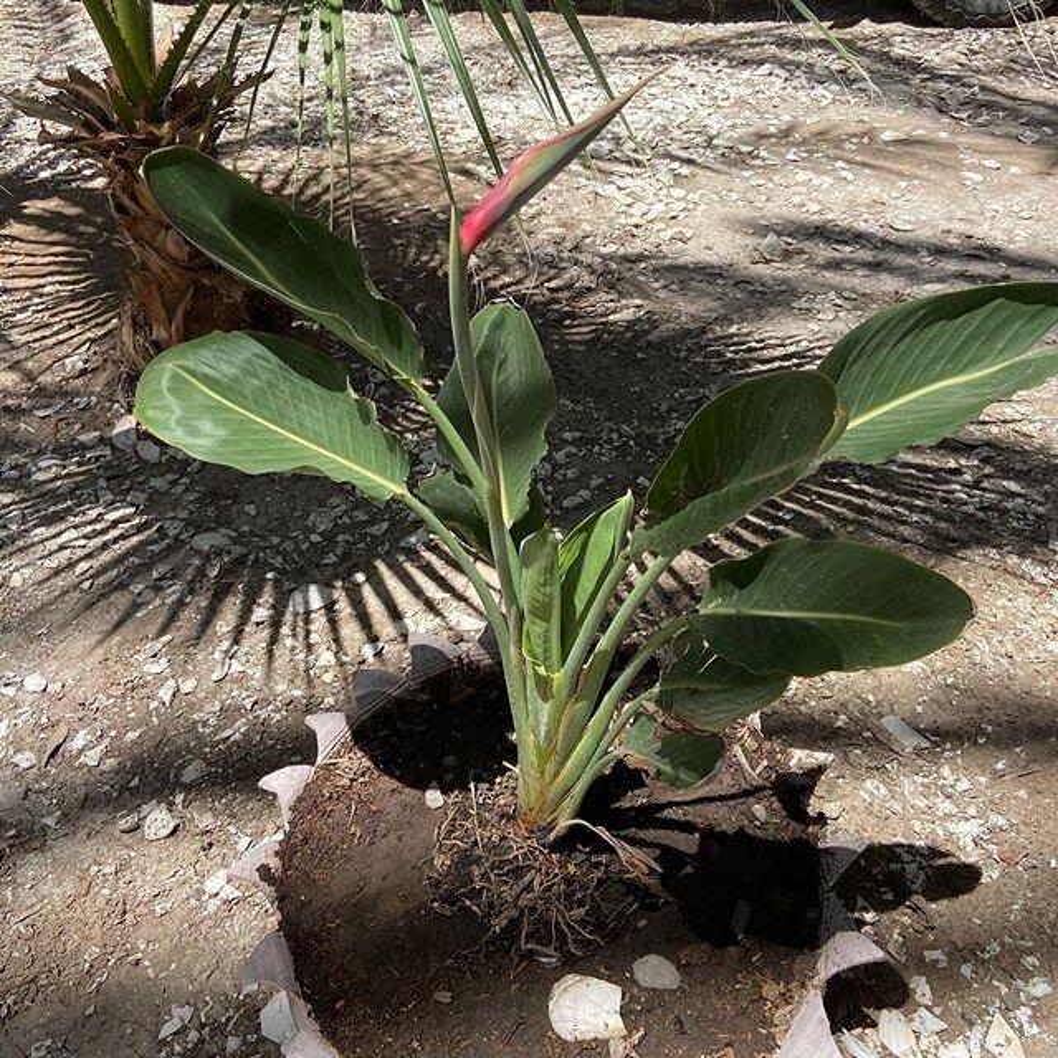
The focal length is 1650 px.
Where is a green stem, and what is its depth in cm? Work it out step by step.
Pixel: (607, 719)
Edge pixels: (557, 820), (676, 617)
Size in the image = √((676 - 557)² + (820 - 617)²) = 235 px
Physical size ≈ 22.3 cm
Distance from the camera = focal length × physical size / size in the image = 1650 × 22.3 / 235 = 156.6 cm
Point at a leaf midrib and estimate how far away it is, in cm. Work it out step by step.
Pixel: (293, 437)
Edge pixels: (174, 372), (407, 495)
Size in the image = √((407 - 174)² + (495 - 372)²) = 263 px
Physical size ≈ 24.7 cm
Distance from the camera = focal length × physical size / size in the image = 1650 × 24.7 / 263 = 155.0 cm
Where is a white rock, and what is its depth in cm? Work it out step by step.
Pixel: (586, 1009)
Edge pixels: (549, 999), (624, 1024)
Size in the image = √((624 - 549)² + (1024 - 999)²) = 79 px
Physical size ≈ 7.4 cm
Distance from the camera = focal length × physical size / size in the image = 1650 × 7.4 / 79 = 154.6 cm
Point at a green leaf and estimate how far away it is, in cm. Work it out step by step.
Pixel: (827, 609)
Edge pixels: (691, 619), (972, 609)
Size in the image = √((972 - 691)² + (619 - 609)²) = 281 px
Physical size ≈ 22.9 cm
Distance from the camera = focal length × physical size / size in the image = 1650 × 22.9 / 281 = 134.5 cm
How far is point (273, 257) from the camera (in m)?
1.48
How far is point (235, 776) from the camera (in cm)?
201.3
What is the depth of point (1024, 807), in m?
1.95
